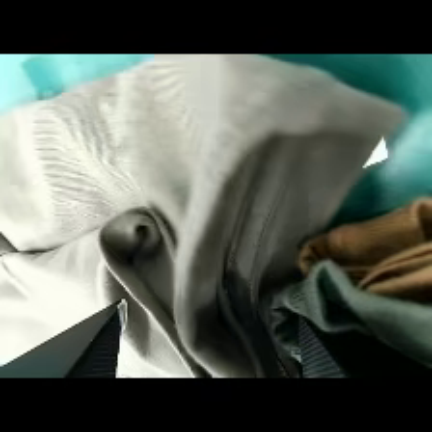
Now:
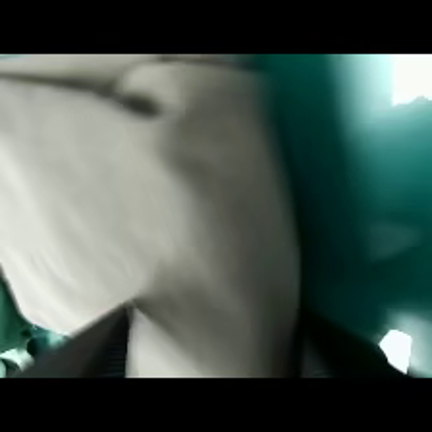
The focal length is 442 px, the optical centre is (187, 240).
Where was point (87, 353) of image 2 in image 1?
on the gripper
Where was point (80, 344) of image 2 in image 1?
on the gripper
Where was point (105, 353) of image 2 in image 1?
on the gripper
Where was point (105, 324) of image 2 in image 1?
on the gripper
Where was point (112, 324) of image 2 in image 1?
on the gripper
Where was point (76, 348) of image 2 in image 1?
on the gripper
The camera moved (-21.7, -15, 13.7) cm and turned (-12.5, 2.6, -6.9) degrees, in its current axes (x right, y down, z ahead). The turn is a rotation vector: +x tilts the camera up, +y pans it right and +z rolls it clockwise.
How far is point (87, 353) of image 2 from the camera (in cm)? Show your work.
In image 1: it moves with the camera, so can't triangulate
Depth by eye ~ 12.1 cm
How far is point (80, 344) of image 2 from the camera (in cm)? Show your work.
In image 1: it moves with the camera, so can't triangulate
Depth by eye ~ 12.7 cm
